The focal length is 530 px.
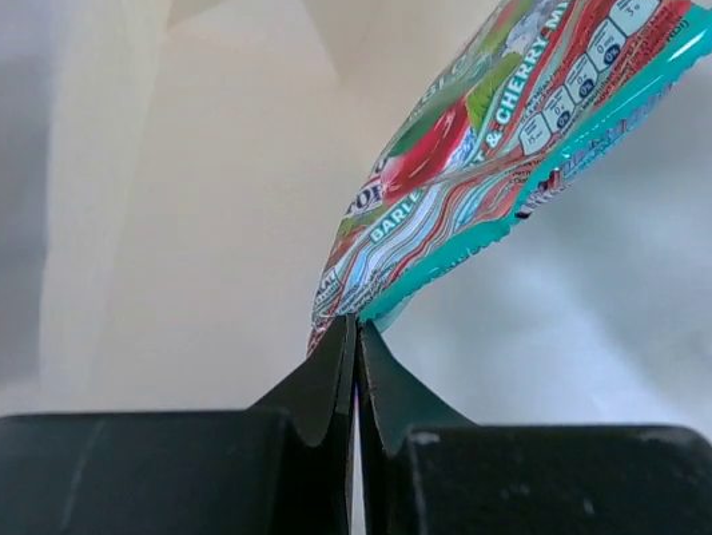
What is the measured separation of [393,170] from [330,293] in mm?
41

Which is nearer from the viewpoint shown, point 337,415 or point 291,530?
point 291,530

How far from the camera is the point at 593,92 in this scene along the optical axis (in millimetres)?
111

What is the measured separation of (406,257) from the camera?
131 millimetres

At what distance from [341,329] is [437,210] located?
3.8 centimetres

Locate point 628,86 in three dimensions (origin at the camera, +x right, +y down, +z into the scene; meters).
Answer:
(0.056, -0.037, 0.105)

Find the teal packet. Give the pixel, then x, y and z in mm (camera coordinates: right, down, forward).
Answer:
(521, 126), at (40, -34, 125)

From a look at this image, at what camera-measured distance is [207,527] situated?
31 millimetres

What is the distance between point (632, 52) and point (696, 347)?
0.15 meters

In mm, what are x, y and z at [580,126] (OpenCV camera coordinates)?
(48, -30, 112)

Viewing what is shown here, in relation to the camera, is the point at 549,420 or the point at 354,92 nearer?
the point at 549,420

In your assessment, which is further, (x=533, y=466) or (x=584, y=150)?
(x=584, y=150)

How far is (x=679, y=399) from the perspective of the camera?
22.0cm

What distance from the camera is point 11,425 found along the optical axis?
3.4 centimetres

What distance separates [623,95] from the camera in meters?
0.11

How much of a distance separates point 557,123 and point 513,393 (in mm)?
201

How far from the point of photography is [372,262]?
0.461 feet

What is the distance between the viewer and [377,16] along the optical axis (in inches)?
12.77

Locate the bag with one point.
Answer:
(489, 126)
